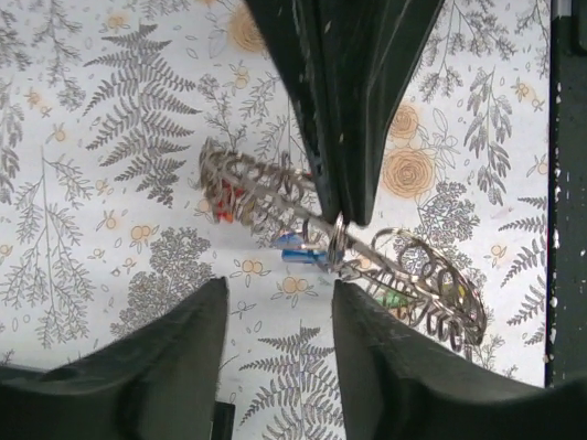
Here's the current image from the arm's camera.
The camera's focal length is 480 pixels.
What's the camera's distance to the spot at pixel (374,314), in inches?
~4.3 inches.

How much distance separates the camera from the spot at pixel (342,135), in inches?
~4.6 inches.

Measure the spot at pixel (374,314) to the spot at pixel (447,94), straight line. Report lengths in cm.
~31.7 centimetres.

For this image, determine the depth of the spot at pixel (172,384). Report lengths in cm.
~8.4 centimetres.

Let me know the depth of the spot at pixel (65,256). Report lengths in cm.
~39.0 centimetres.

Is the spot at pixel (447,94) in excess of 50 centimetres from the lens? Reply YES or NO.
NO.

